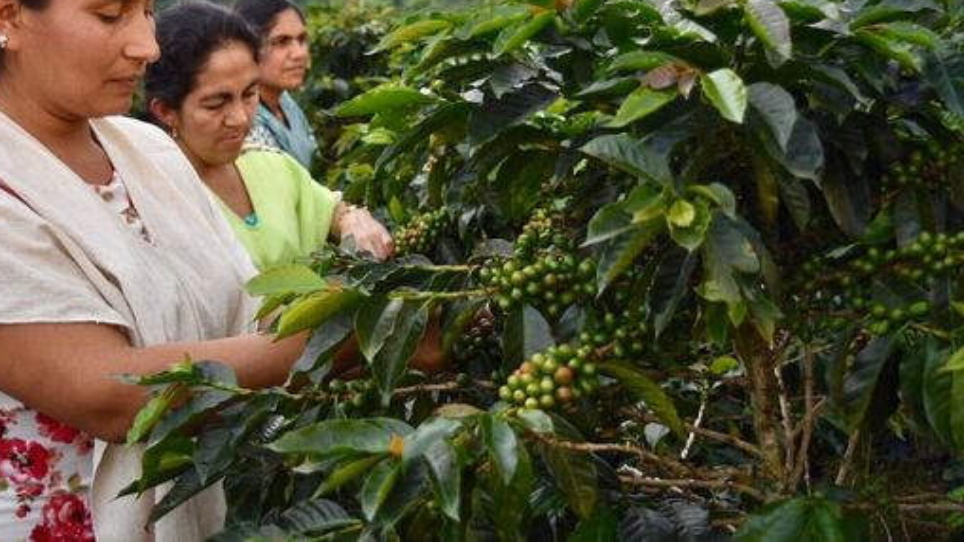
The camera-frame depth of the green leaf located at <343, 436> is 235 cm.
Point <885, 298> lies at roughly 242 cm from the camera.
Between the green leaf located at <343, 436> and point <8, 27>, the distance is 90 cm.
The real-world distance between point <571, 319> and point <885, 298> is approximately 35 cm.
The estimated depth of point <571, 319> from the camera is 251 cm.
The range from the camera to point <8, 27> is 294 cm.
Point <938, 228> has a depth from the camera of 244 cm.
